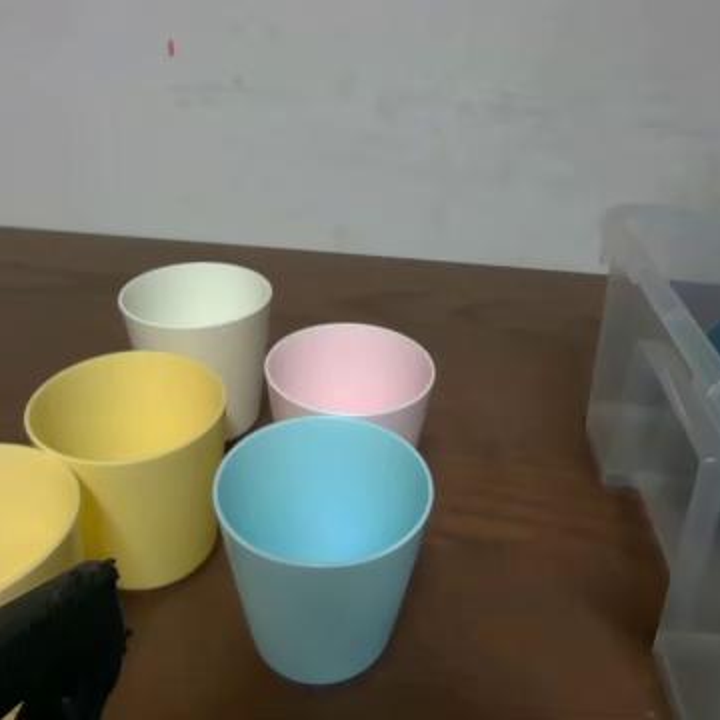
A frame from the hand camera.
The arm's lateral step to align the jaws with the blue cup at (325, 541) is 4.2 cm to the left.
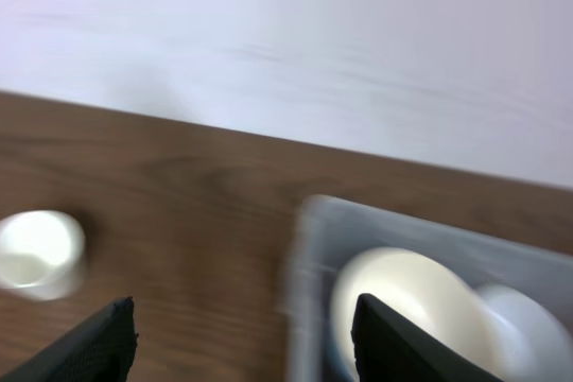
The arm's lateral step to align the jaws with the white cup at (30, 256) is 20.7 cm to the left.
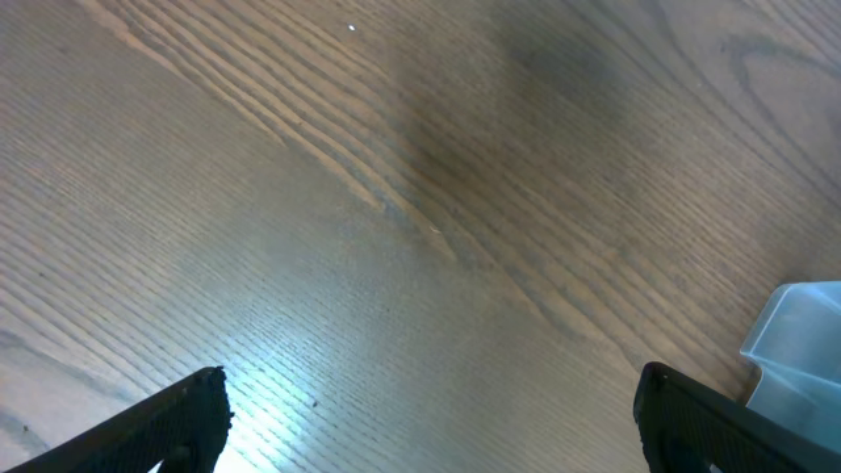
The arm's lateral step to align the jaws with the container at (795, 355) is 26.6 cm to the right.
